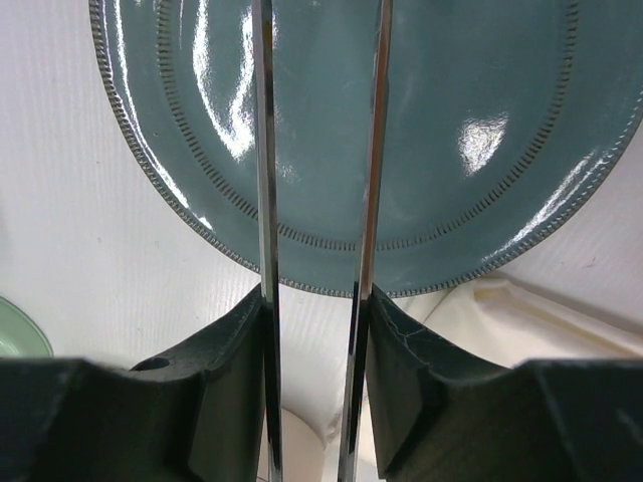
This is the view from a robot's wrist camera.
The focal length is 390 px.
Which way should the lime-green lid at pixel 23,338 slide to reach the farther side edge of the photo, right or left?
right
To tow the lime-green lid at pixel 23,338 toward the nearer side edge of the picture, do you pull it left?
yes
